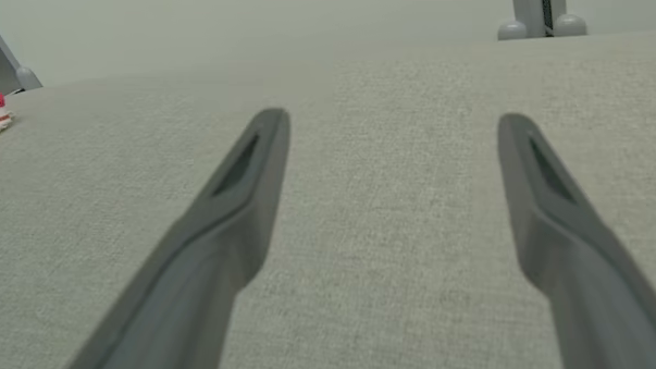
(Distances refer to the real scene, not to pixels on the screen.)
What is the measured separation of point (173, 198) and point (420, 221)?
15.5 cm

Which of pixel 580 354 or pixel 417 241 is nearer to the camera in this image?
pixel 580 354

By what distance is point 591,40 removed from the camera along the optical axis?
1.128 feet

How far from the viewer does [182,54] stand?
90.7cm

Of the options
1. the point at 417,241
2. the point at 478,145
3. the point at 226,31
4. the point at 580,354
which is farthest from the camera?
the point at 226,31

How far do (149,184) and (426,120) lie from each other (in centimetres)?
17.7

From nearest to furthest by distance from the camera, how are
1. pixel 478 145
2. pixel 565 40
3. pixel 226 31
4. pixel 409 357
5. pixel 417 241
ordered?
pixel 409 357 < pixel 417 241 < pixel 478 145 < pixel 565 40 < pixel 226 31

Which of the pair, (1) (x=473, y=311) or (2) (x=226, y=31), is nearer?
(1) (x=473, y=311)

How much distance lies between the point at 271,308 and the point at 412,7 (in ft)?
1.755

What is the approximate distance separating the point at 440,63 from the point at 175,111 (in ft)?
0.692

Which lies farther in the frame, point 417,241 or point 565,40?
point 565,40

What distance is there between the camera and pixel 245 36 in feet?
2.705

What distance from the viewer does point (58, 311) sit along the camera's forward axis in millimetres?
288

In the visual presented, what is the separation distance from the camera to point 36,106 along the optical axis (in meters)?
0.570

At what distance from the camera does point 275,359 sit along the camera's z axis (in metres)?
0.223

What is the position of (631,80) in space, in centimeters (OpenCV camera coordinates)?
(17.5, -5.9, 28.5)

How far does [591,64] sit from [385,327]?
0.710ft

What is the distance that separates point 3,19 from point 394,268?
1.072 meters

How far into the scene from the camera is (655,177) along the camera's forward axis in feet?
0.731

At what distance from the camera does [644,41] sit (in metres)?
0.322

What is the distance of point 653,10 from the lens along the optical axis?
55.7 centimetres

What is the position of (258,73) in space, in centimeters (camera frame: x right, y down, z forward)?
(-5.9, -9.5, 45.6)

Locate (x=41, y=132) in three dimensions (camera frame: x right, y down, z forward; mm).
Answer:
(-246, -47, 492)
